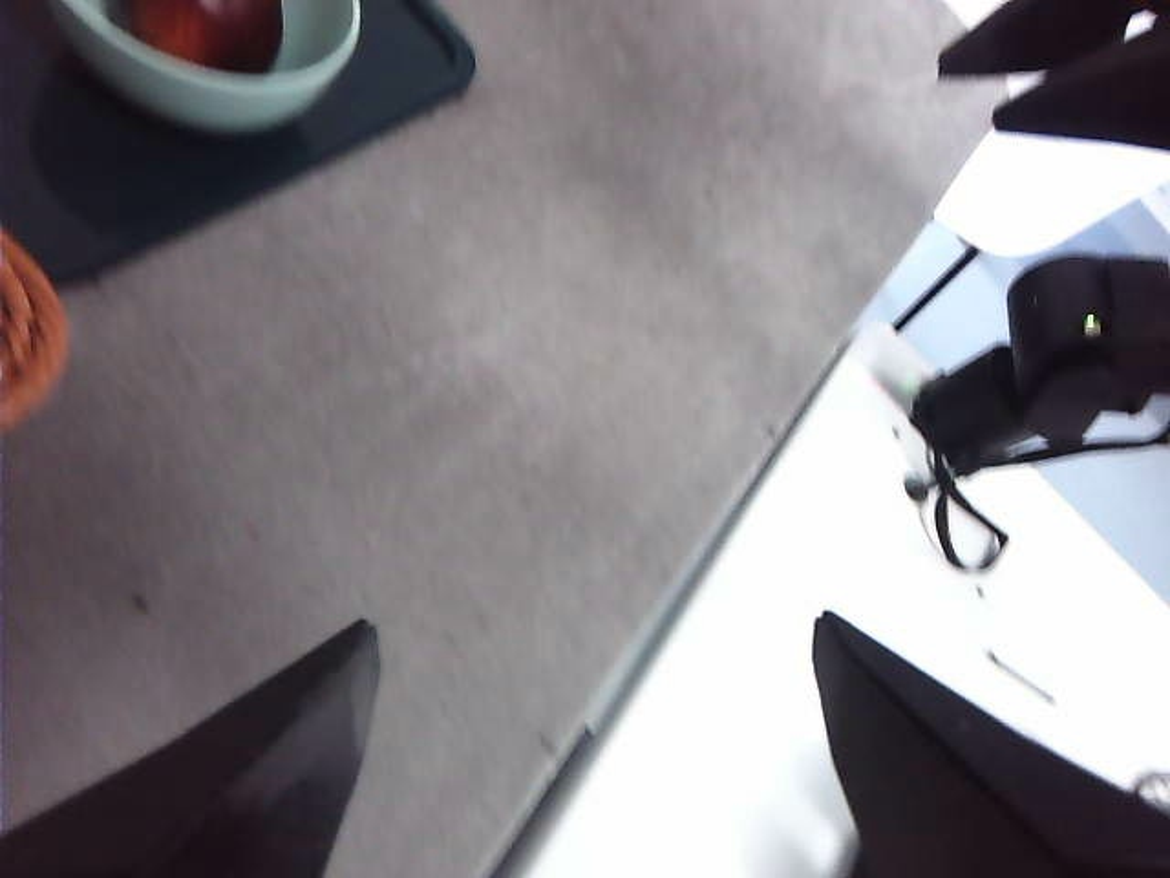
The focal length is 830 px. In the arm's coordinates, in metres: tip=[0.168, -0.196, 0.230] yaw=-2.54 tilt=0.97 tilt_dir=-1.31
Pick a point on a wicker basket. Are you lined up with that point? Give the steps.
Wicker basket: pixel (33, 330)
Going straight down, the gripper lands at: (338, 812)
Error right in the image ≈ -0.117 m
Error up in the image ≈ 0.116 m
Image right, in the arm's axes = (cos(yaw), sin(yaw)) = (cos(-2.54), sin(-2.54)) = (-0.824, -0.566)
Image up, in the arm's axes = (-sin(yaw), cos(yaw)) = (0.566, -0.824)
Move = error right * image right + error up * image up = -0.117 * (-0.824, -0.566) + 0.116 * (0.566, -0.824) = (0.162, -0.029) m
Target = tip + move = (0.168, -0.196) + (0.162, -0.029) = (0.330, -0.225) m
Length of the move = sqrt(0.162^2 + (-0.029)^2) = 0.165 m
Lined up (within 0.02 m)? 0.165 >= 0.02, so no
